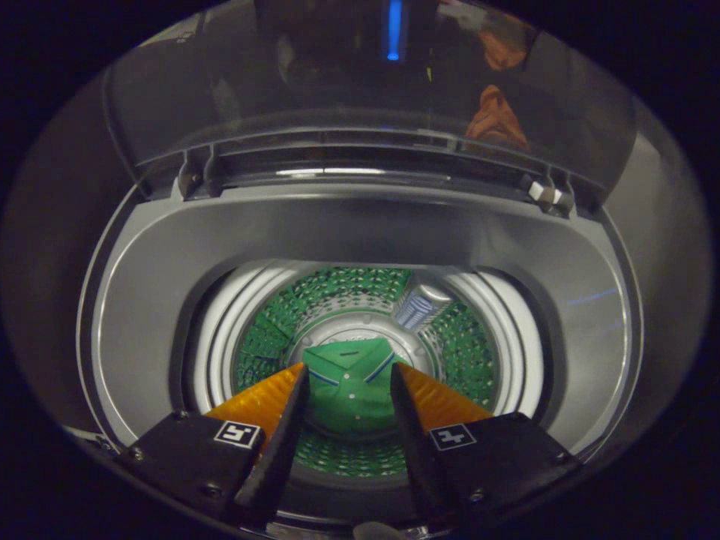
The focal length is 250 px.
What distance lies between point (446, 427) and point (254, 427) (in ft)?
0.218

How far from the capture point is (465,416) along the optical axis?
7.6 cm

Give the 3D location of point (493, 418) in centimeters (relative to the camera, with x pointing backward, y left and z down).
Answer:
(-6.4, -5.0, 6.2)

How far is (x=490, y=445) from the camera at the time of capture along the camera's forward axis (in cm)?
4.8

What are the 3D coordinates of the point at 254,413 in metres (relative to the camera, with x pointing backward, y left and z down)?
(-0.079, 0.044, 0.068)

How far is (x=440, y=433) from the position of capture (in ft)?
0.199

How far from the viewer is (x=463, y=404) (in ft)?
0.282

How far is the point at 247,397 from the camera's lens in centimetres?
9.2

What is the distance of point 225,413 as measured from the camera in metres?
0.074

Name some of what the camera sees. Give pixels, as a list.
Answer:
- washing machine (351, 225)
- drum (463, 344)

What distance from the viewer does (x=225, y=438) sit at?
0.165ft

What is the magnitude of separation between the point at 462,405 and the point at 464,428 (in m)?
0.027

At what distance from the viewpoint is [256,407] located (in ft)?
0.276
